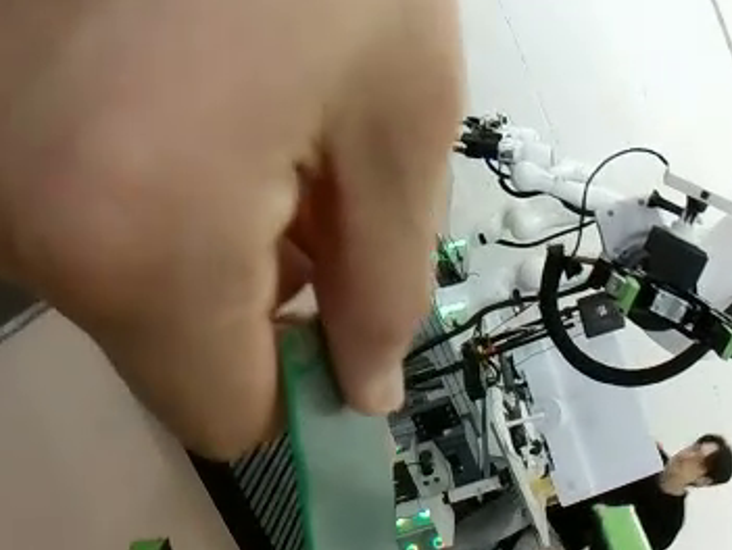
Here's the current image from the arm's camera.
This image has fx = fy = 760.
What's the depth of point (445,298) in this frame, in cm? It's roughly 256.1 cm from the lens.
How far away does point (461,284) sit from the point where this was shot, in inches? It's roughly 105.6 in from the lens.
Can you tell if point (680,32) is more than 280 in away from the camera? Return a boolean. false
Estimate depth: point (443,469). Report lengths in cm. Point (443,469) sits about 279.2 cm away.
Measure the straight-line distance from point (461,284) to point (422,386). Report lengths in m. approx 0.400 m
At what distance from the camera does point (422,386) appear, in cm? Close to 254.9 cm.
